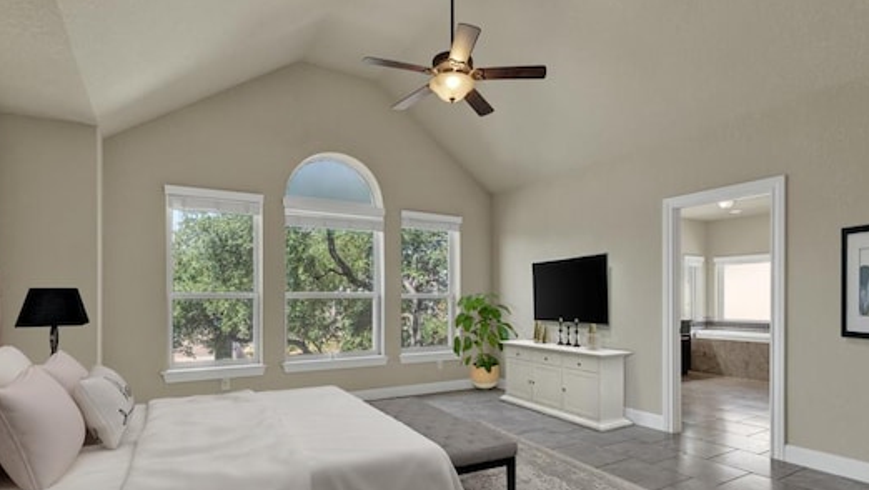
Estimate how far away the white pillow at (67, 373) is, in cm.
260.2
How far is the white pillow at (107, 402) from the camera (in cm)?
236.5
